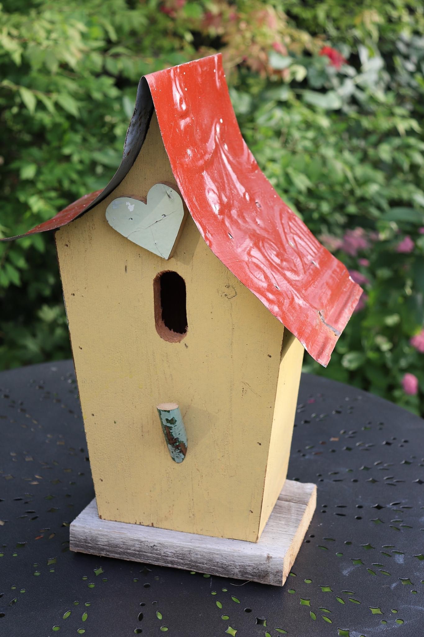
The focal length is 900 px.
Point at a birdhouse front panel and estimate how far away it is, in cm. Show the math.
Location: (170, 371)
Endpoints: (151, 123), (218, 534)
Apparent size = sqrt((218 - 151)^2 + (534 - 123)^2) = 416 px
True size: about 33.5 cm
Distance = focal length * true size / apparent size = 900 * 33.5 / 416 = 72.5 cm
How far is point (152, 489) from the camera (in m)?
0.774
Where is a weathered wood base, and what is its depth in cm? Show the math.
Location: (207, 547)
Endpoints: (70, 545), (303, 537)
Apparent size = sqrt((303 - 70)^2 + (545 - 537)^2) = 233 px
True size: about 19.5 cm
Distance = focal length * true size / apparent size = 900 * 19.5 / 233 = 75.3 cm
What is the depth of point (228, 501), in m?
0.754
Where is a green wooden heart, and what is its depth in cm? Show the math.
Location: (148, 219)
Endpoints: (106, 215), (182, 222)
Apparent size = sqrt((182 - 106)^2 + (222 - 215)^2) = 76 px
True size: about 5.7 cm
Distance = focal length * true size / apparent size = 900 * 5.7 / 76 = 67.5 cm
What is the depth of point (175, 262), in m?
0.694
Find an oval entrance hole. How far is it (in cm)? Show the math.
Location: (170, 306)
Endpoints: (167, 270), (173, 342)
Apparent size = sqrt((173 - 167)^2 + (342 - 270)^2) = 72 px
True size: about 6.4 cm
Distance = focal length * true size / apparent size = 900 * 6.4 / 72 = 80.0 cm
